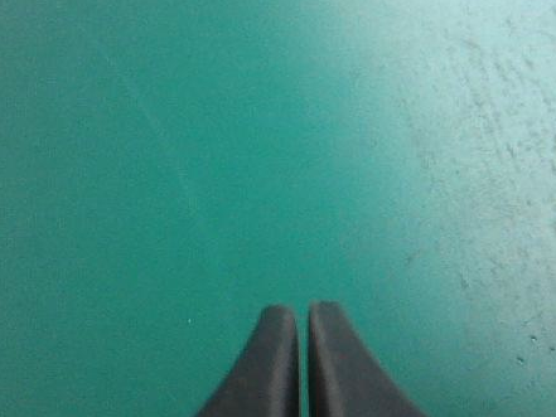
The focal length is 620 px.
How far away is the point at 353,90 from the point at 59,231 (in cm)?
24.2

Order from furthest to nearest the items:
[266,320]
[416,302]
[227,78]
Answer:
1. [227,78]
2. [416,302]
3. [266,320]

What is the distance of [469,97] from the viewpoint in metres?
0.38

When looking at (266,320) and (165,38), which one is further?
(165,38)

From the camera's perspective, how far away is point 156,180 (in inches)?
17.82

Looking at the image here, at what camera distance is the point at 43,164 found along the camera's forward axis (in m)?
0.50

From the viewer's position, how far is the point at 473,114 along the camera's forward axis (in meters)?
0.38

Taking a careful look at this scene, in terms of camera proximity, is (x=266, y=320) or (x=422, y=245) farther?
(x=422, y=245)

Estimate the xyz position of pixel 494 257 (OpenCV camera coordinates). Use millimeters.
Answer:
(123, 28, 352)

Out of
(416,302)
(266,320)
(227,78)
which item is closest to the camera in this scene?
(266,320)

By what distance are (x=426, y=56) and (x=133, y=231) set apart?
23.6cm

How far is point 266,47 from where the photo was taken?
44.7 cm

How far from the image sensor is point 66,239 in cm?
46.9

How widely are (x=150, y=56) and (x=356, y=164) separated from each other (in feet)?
0.64

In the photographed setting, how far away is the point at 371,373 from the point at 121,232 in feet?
1.26

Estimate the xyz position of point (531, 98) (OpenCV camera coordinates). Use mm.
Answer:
(151, -65, 367)

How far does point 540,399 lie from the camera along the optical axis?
0.33 meters

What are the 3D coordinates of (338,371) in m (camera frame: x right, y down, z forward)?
(0.009, 0.023, 0.091)

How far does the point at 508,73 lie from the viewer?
1.232ft

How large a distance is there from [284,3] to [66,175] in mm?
211

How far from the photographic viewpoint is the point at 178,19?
48.4 centimetres

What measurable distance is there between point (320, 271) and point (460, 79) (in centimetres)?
14.9
